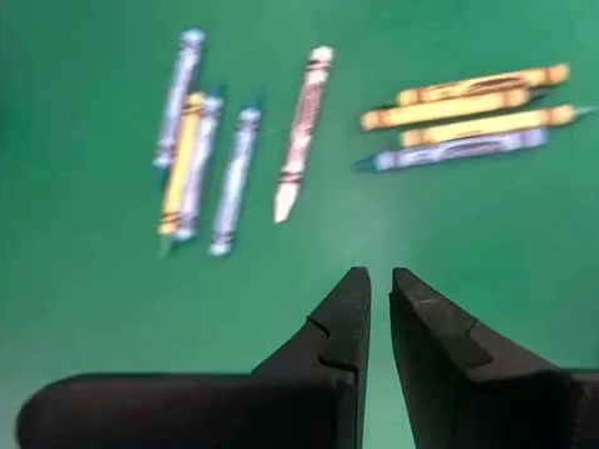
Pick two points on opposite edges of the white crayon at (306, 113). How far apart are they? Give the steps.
True size ~ 9.4 cm
Edge pixels: (279, 222), (323, 47)
Size in the image = sqrt((323 - 279)**2 + (222 - 47)**2) = 180 px
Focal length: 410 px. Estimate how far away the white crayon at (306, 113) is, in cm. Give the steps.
Depth = focal length * true size / size in the image = 410 * 9.4 / 180 = 21.4 cm
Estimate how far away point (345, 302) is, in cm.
8.3
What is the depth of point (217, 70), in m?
0.226
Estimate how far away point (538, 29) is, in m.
0.199
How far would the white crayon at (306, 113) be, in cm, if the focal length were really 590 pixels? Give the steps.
Depth = focal length * true size / size in the image = 590 * 9.4 / 180 = 30.8 cm
